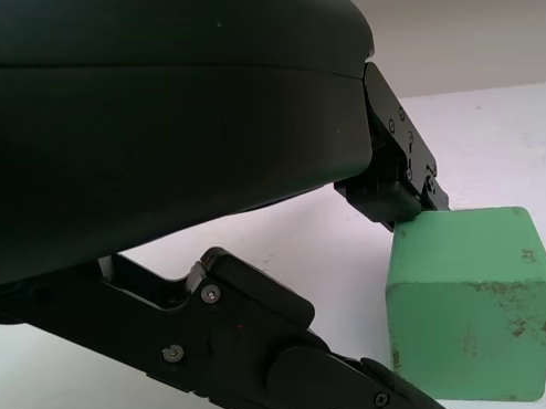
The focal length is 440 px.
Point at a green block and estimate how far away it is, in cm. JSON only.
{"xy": [473, 284], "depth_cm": 10.7}
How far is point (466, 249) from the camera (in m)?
0.119
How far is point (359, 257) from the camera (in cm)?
21.0
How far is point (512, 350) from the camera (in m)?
0.117
